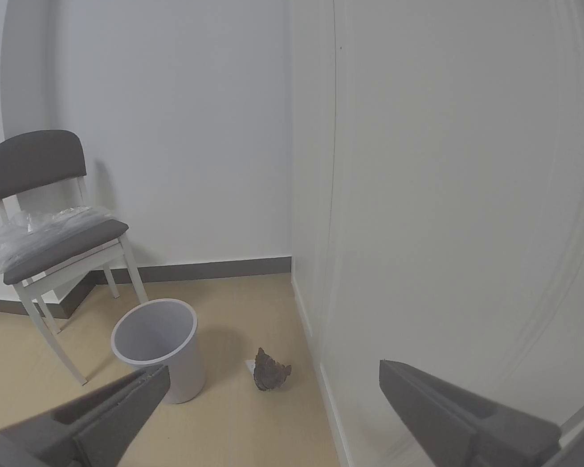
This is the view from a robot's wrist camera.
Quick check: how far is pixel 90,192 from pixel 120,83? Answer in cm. 50.4 cm
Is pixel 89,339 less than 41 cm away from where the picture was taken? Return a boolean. false
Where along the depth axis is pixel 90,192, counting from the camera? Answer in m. 0.819 m
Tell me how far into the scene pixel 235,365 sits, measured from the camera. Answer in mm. 651 mm
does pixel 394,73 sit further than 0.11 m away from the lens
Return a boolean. true
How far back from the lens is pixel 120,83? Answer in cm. 69.0 cm
